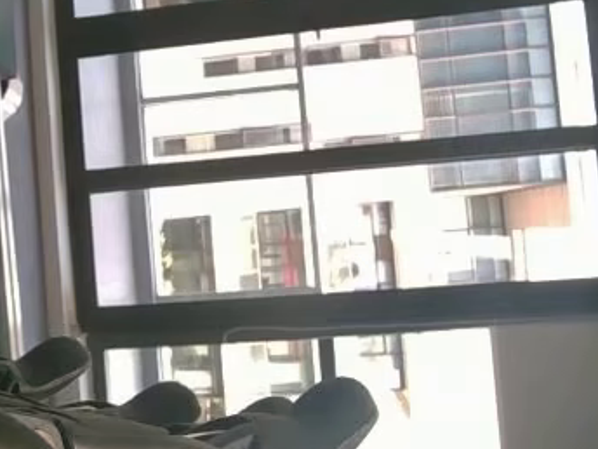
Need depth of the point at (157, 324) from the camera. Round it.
around 257 cm
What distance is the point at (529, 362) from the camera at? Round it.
around 246 cm
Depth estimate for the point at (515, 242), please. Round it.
around 253 cm
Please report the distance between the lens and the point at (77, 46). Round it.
around 262 cm
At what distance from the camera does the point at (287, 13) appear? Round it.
around 255 cm
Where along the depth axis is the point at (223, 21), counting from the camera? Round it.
around 256 cm
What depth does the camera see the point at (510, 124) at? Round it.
around 254 cm
